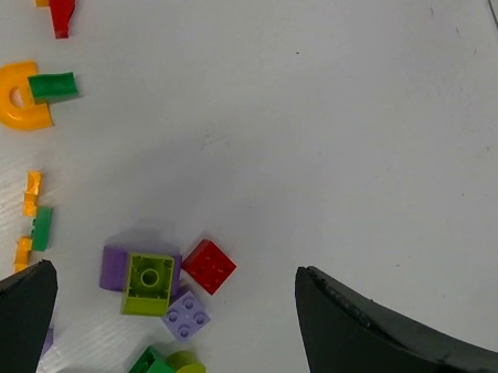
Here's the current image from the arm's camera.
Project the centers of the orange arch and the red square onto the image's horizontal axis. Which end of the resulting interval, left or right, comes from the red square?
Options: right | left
right
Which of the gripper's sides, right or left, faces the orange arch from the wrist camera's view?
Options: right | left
left
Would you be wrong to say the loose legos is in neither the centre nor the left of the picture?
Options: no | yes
yes
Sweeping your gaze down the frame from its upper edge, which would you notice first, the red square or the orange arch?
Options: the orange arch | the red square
the orange arch
